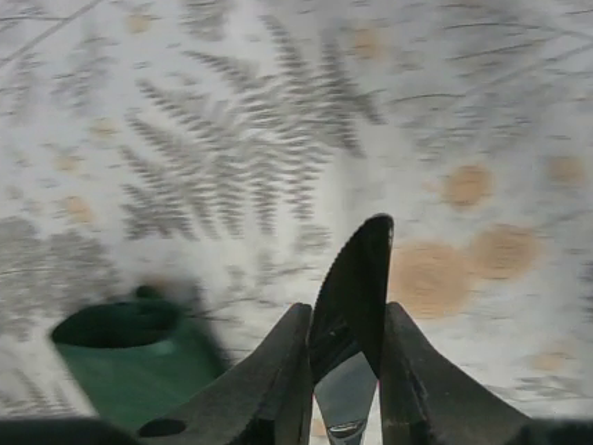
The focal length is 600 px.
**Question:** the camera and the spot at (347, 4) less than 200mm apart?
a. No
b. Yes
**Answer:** a

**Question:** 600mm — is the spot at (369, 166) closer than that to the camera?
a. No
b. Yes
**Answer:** b

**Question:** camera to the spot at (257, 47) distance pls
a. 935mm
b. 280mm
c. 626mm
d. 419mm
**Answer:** b

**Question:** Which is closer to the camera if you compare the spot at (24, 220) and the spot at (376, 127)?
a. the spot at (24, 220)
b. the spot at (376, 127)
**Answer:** b

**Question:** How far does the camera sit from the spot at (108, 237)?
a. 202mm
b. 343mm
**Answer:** b

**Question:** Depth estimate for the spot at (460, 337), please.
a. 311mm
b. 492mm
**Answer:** a

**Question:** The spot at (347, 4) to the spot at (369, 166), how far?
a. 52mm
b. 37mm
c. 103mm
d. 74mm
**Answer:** d

